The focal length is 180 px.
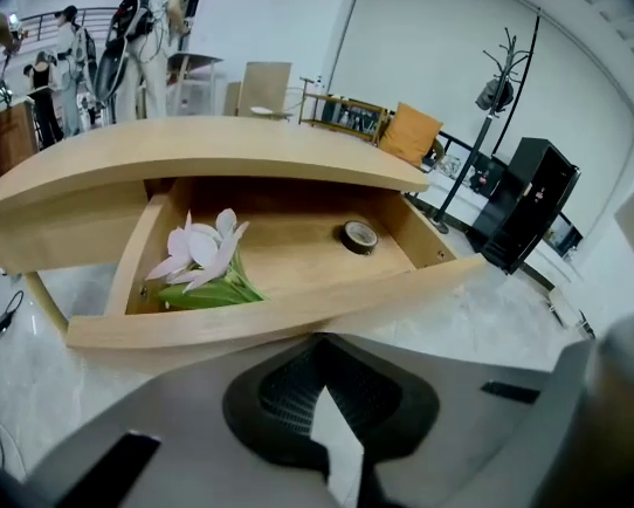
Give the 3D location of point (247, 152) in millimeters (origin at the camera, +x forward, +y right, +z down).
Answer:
(142, -64, -91)

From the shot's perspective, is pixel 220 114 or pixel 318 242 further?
pixel 220 114

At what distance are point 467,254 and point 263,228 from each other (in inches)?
58.63

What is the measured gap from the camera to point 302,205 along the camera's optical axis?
27.6 centimetres

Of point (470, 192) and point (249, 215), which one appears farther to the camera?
point (470, 192)

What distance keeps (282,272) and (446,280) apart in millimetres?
159

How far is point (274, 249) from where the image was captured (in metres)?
0.203

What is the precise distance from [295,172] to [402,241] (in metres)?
0.199

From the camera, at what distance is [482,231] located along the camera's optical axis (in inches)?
44.83

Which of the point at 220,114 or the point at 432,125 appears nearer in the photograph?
the point at 432,125

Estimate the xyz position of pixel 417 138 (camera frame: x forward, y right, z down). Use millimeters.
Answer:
(1074, 749, -870)

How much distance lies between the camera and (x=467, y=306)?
685mm

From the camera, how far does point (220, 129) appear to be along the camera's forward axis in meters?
0.221

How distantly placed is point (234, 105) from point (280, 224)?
2.394 metres

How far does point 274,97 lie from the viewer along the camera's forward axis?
1.434 metres

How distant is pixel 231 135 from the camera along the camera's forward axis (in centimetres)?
19.4

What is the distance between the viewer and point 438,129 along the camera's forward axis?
103.0cm

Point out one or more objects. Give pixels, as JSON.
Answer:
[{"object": "flowers", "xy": [202, 259]}]
